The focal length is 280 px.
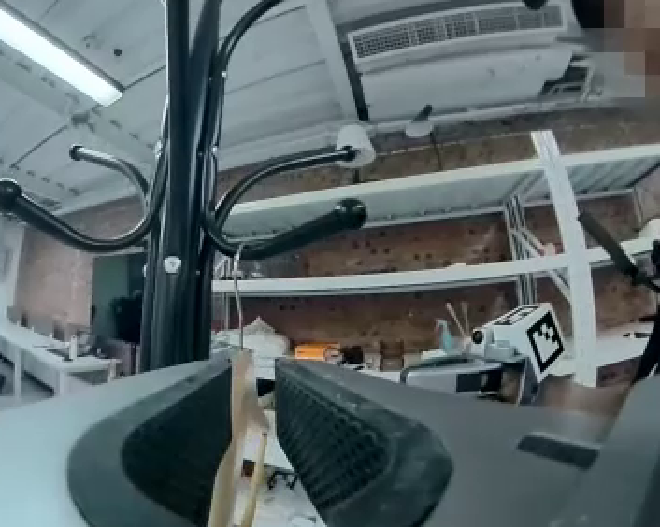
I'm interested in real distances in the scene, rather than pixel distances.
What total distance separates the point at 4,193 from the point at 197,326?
6.03 inches

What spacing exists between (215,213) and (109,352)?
2.755m

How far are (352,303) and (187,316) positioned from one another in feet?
5.848

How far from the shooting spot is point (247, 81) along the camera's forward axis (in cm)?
174.5

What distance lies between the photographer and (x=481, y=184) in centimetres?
138.7

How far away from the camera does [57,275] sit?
261.9 cm

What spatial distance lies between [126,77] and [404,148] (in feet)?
6.910

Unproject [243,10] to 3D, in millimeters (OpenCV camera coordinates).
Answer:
(-388, -1421, 1167)

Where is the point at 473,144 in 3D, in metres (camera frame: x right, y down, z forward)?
(1.047, -0.790, 1.897)

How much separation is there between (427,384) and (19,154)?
407.3 centimetres

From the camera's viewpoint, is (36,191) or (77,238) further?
(36,191)

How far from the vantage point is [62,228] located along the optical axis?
0.416 ft

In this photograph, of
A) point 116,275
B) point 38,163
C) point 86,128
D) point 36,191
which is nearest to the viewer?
point 86,128

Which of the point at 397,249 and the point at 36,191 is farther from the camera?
the point at 36,191

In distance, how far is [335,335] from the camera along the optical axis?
191.8 centimetres

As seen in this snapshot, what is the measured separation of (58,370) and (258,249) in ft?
8.516

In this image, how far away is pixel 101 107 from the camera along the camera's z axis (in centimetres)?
160.6

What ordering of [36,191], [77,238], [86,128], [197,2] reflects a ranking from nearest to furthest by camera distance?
[77,238], [197,2], [86,128], [36,191]

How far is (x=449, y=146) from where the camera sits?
6.336ft

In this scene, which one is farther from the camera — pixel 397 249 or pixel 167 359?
pixel 397 249

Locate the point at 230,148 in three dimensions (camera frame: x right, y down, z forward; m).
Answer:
(-0.839, -1.020, 2.248)

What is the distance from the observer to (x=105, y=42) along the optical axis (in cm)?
105.5

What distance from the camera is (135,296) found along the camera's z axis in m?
1.791
